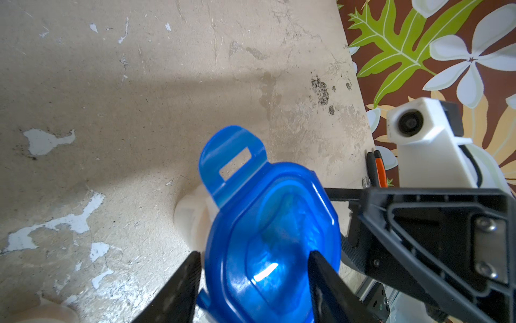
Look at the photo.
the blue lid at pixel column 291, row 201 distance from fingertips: 35 millimetres
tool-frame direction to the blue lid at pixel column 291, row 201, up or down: up
